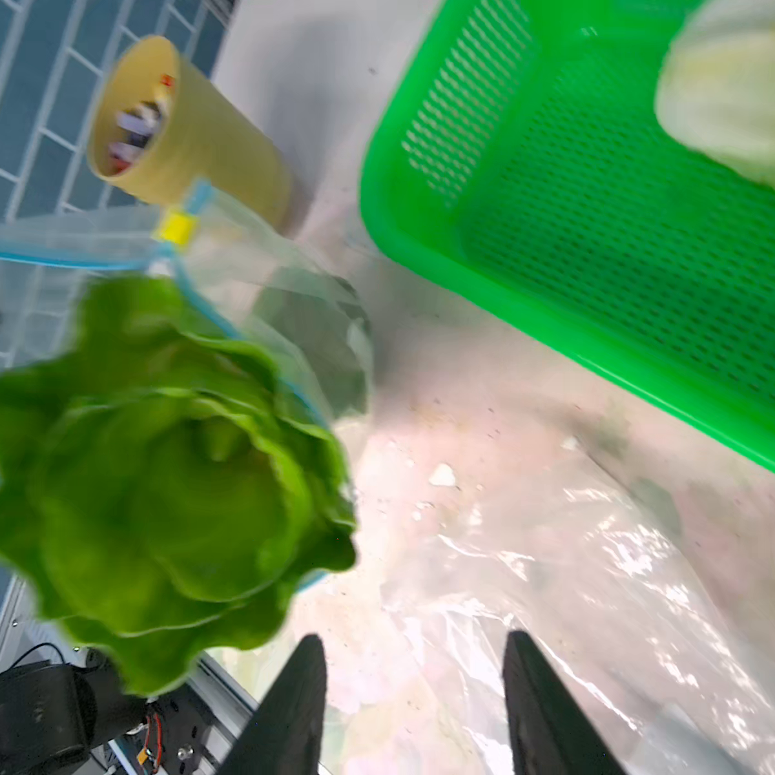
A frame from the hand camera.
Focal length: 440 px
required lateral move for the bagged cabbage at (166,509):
left
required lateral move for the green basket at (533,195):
right
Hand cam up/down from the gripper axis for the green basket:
up
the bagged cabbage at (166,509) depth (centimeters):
15.6
